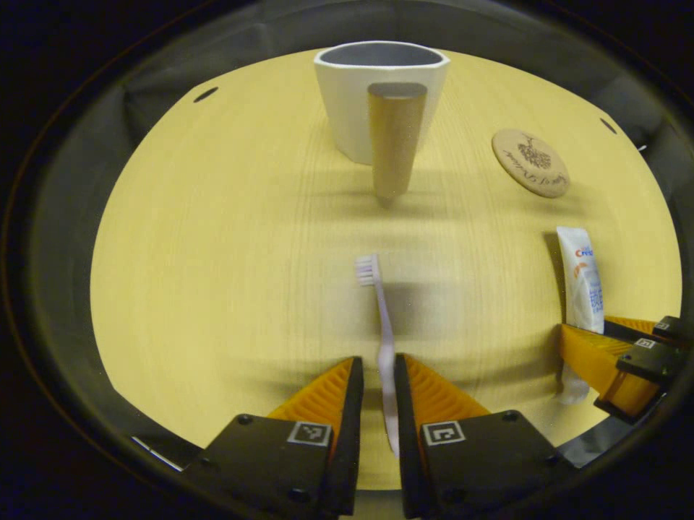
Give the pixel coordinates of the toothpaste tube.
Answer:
(581,278)

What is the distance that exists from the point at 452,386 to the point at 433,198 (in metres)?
0.135

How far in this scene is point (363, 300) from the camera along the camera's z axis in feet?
0.455

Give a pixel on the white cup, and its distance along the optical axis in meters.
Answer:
(350,108), 0.106 meters

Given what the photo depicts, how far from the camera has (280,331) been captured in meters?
0.140

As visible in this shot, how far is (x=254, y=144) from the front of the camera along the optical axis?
0.181m

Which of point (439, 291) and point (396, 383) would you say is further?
point (439, 291)

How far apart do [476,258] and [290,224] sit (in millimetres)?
129

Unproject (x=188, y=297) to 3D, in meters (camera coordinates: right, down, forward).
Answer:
(-0.132, 0.034, 0.154)

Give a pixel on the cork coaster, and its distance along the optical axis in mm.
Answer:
[530,162], 136 mm

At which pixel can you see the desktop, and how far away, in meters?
[212, 253], 0.159 meters

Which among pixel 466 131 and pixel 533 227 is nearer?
pixel 533 227

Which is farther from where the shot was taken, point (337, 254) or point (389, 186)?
point (337, 254)

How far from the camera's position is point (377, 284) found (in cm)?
13.8

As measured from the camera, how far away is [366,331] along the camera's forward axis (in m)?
0.134

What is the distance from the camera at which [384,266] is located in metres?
0.141

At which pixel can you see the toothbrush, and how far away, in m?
(386,349), 0.127 m

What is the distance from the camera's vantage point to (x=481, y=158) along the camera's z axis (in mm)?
150

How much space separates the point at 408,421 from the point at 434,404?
1.7 cm

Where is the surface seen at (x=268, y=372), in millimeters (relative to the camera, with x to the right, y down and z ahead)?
(-56, 87, 135)

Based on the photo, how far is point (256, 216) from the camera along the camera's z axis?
16.1 centimetres

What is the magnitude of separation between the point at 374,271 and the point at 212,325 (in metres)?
0.130
